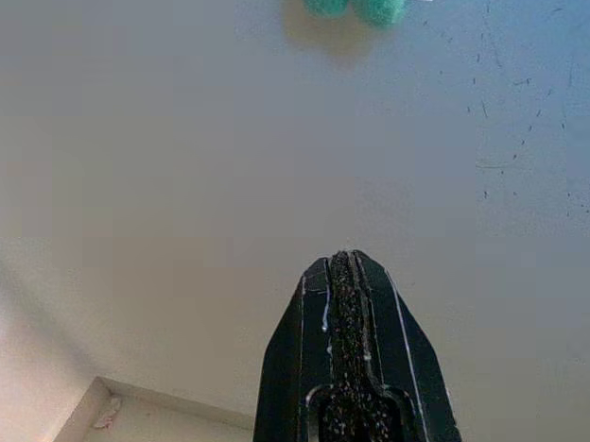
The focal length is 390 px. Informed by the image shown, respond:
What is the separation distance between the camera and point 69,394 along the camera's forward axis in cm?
85.4

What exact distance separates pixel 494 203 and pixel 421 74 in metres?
0.110

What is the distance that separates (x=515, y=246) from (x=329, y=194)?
0.486 feet

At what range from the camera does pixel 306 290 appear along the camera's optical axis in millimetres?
85

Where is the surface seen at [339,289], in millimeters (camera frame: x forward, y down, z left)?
(84, 15, -10)

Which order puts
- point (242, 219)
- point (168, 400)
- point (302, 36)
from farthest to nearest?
point (168, 400) > point (242, 219) > point (302, 36)

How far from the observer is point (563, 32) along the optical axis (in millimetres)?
196

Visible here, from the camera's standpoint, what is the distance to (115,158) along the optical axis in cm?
36.8

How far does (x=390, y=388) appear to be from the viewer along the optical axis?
0.210 feet

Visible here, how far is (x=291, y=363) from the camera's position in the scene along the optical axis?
0.231ft

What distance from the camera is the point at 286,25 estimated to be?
0.774 ft

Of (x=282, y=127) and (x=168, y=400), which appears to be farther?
(x=168, y=400)

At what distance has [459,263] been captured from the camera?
12.61 inches

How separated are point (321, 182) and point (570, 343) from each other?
0.878 ft

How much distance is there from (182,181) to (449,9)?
10.06 inches

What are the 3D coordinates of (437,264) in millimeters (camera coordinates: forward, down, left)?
(328, 38, -122)

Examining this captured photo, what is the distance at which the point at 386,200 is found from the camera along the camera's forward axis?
301mm

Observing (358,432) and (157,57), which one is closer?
(358,432)

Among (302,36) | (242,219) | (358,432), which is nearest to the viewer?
(358,432)

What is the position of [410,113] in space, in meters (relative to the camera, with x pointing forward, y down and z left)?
(0.249, -0.069, -0.075)

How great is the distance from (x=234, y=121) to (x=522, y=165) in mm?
204

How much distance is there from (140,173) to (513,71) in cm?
31.5
